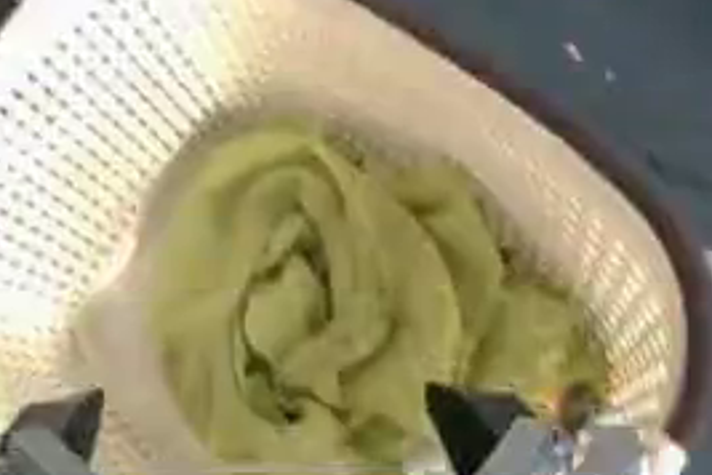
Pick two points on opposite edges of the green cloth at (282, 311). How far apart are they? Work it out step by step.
Actual span ≈ 22.7 cm
Endpoints: (162, 354), (494, 236)
Span in pixels = √((494 − 162)² + (354 − 236)²) = 352 px
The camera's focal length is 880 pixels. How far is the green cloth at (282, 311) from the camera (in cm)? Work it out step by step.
Distance = focal length × actual span ÷ span in pixels = 880 × 22.7 ÷ 352 = 56.8 cm
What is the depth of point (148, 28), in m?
0.546
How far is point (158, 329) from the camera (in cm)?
59.7
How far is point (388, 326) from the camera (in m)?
0.531
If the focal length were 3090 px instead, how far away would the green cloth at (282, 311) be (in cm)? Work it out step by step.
Distance = focal length × actual span ÷ span in pixels = 3090 × 22.7 ÷ 352 = 199.3 cm
